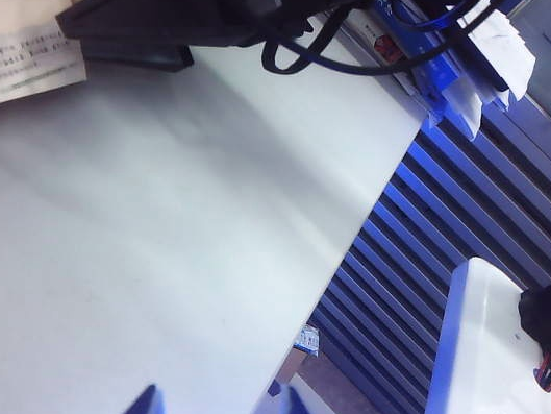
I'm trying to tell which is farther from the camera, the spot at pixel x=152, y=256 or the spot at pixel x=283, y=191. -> The spot at pixel x=283, y=191
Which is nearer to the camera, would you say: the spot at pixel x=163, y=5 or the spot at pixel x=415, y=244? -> The spot at pixel x=163, y=5
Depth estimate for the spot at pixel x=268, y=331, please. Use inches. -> ~10.3in
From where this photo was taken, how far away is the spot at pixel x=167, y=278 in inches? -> ~9.6in
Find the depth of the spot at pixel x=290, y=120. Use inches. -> ~16.1in
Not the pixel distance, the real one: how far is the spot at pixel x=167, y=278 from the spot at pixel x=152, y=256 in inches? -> ~0.6in
